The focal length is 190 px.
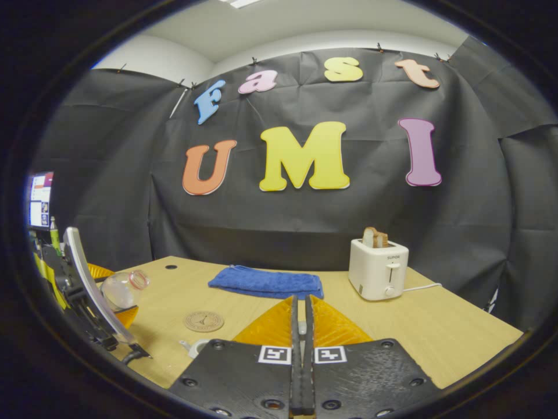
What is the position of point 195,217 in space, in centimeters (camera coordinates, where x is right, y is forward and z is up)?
(-40.3, 84.2, -4.4)

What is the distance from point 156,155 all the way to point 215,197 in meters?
0.648

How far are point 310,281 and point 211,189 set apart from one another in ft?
2.038

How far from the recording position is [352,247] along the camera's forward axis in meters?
0.566

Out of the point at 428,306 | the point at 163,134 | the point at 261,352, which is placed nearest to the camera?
the point at 261,352

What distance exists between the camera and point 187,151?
94.5 centimetres

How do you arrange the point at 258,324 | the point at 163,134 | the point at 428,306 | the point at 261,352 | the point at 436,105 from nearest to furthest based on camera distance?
the point at 261,352
the point at 258,324
the point at 428,306
the point at 436,105
the point at 163,134

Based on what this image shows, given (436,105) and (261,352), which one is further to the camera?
(436,105)

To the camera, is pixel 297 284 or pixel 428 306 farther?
pixel 297 284

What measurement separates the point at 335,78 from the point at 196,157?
0.859 metres

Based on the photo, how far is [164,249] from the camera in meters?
0.921

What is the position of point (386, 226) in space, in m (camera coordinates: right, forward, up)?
(0.370, 0.576, -0.065)

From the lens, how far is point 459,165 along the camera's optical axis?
1.390ft

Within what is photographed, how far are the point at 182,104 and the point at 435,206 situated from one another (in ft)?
5.572

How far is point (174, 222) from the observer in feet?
2.927

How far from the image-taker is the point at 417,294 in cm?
36.4

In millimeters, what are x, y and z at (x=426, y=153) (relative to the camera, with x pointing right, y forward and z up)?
(503, 475, 229)

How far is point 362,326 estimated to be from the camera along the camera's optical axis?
0.295 m

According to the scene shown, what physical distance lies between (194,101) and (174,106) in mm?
221

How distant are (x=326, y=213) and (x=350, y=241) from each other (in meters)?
0.146

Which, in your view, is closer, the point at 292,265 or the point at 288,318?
the point at 288,318

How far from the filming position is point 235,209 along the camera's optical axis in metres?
0.777

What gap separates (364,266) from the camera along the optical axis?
1.403 feet
